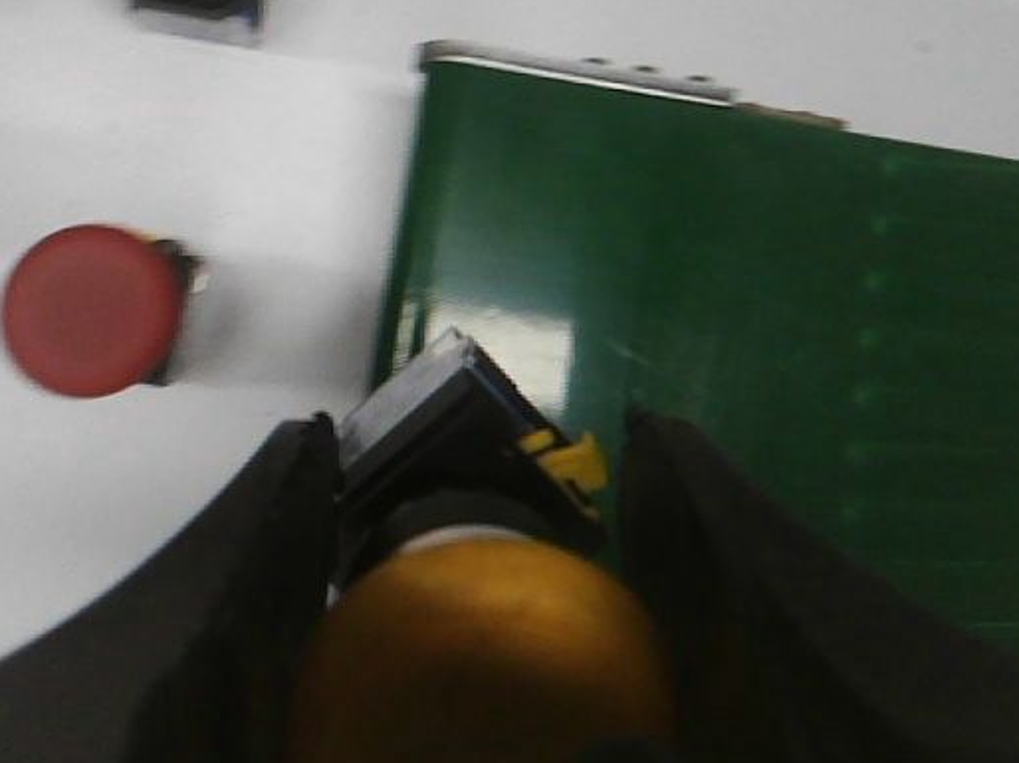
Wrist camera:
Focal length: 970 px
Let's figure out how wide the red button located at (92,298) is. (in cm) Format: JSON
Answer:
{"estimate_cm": 3.8}
